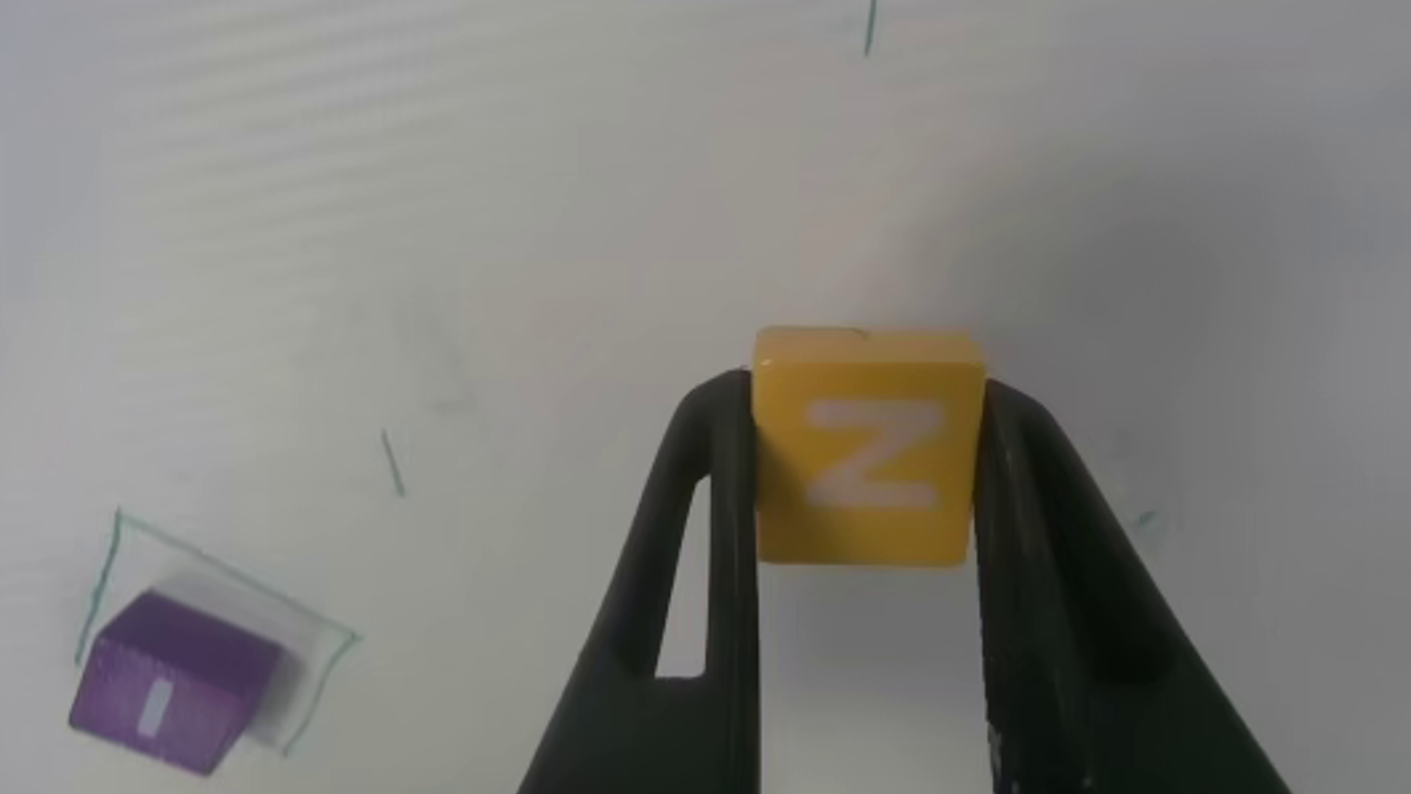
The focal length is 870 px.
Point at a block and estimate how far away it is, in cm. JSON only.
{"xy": [866, 395], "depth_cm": 11.2}
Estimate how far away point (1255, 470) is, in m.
0.17
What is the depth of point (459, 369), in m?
0.16
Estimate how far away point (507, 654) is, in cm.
19.0
